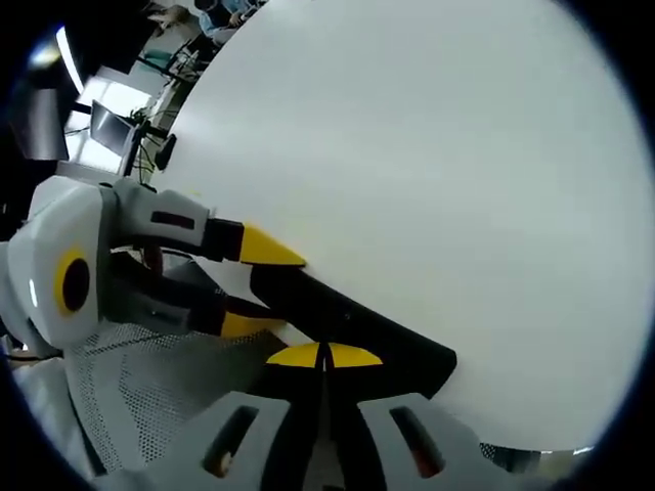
camera depth of point [177, 162] (cm)	35.6
camera depth of point [148, 218] (cm)	8.9
camera depth of point [376, 151] (cm)	14.0
camera depth of point [319, 224] (cm)	15.1
camera depth of point [361, 242] (cm)	13.4
